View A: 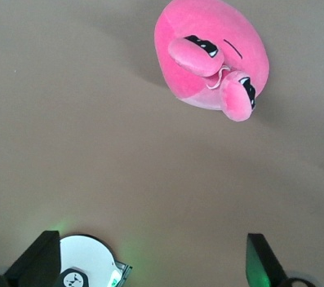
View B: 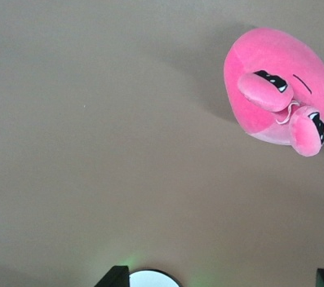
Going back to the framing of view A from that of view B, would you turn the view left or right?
right

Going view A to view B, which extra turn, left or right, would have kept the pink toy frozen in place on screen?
right

